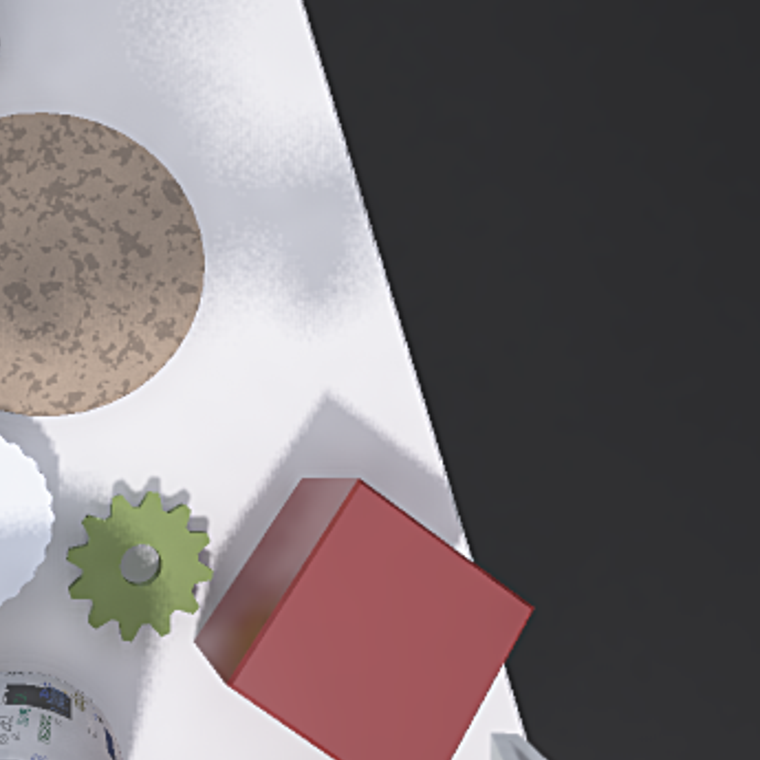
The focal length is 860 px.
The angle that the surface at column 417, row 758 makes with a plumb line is 90 deg.
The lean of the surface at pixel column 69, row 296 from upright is 90 deg.
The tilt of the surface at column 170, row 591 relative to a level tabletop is 0 deg.
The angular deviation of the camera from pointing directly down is 21 deg.
